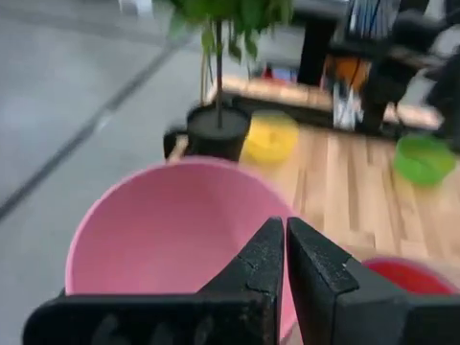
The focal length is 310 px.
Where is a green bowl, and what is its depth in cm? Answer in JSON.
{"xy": [425, 159], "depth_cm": 66.3}
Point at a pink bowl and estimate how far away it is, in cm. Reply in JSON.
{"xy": [173, 220], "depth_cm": 25.7}
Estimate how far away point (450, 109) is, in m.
0.254
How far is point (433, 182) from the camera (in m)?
0.627
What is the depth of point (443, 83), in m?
0.263
